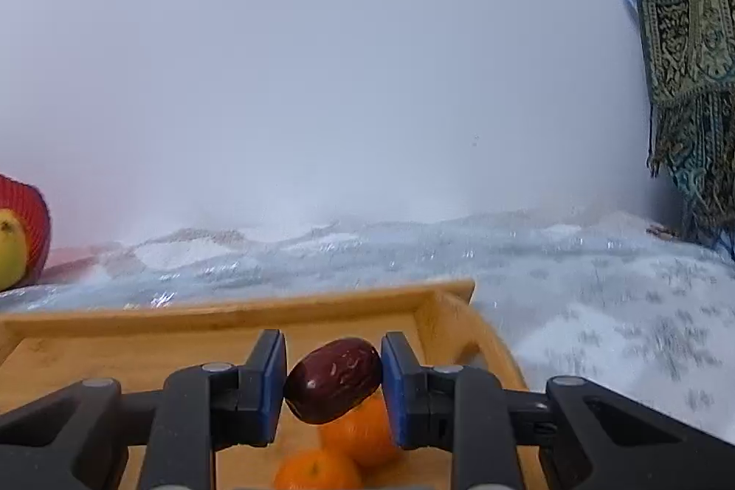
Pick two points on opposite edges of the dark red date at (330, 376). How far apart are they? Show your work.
Physical size ≈ 1.8 cm
Opposite edges: (314, 349), (352, 410)
Size in pixels = sqrt((352 - 314)^2 + (410 - 349)^2) = 72 px
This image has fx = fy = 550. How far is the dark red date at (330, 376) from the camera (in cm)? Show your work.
Distance from the camera = focal length * physical size / size in pixels = 550 * 1.8 / 72 = 13.8 cm
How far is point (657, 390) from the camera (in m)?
0.27
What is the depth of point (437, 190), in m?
0.66
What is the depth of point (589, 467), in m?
0.06
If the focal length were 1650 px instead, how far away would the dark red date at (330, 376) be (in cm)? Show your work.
Distance from the camera = focal length * physical size / size in pixels = 1650 * 1.8 / 72 = 41.2 cm
